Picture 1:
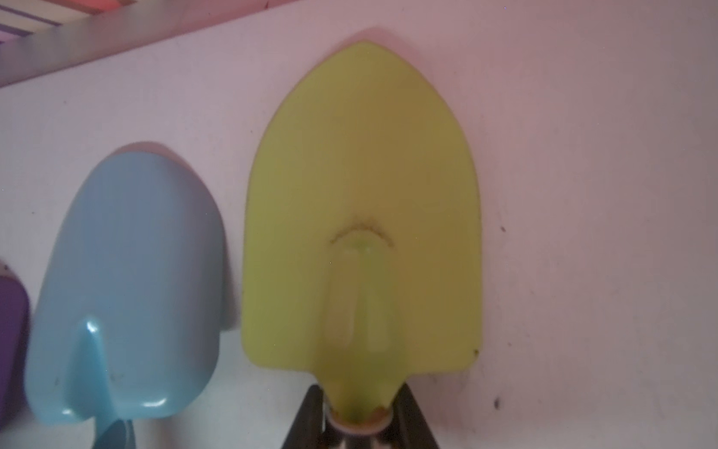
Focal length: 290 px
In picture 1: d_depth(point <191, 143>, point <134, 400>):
27 millimeters.
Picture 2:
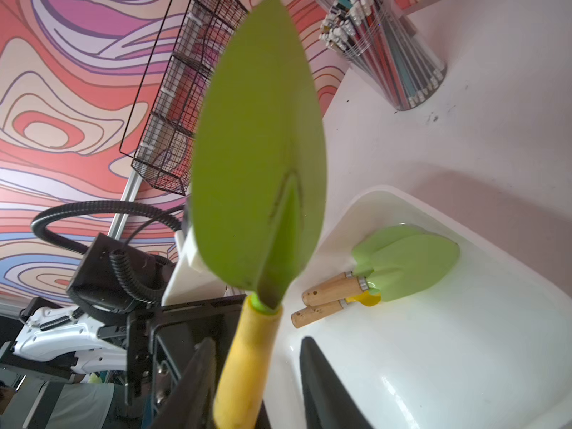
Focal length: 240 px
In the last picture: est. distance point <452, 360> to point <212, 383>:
276 millimeters.
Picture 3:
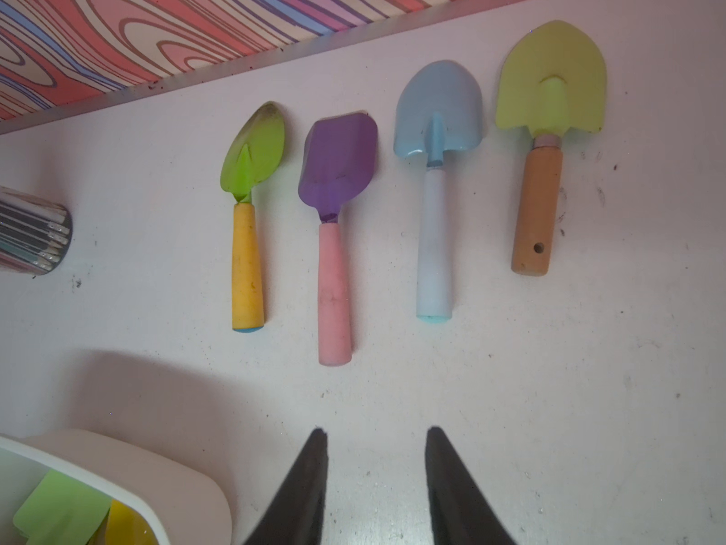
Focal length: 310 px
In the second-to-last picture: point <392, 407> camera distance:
289 millimeters.
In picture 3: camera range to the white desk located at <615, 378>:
189 millimeters.
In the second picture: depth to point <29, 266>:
535 millimeters.
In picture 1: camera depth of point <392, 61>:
96 millimeters.
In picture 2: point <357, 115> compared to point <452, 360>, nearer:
Point <452, 360>.
